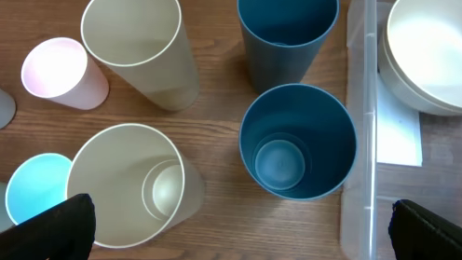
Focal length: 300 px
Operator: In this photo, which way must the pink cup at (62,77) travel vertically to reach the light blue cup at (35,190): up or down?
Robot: Down
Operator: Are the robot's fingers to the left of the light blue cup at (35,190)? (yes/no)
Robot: No
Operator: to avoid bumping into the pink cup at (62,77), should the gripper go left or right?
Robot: Right
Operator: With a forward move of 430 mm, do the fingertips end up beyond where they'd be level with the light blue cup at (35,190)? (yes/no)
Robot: Yes
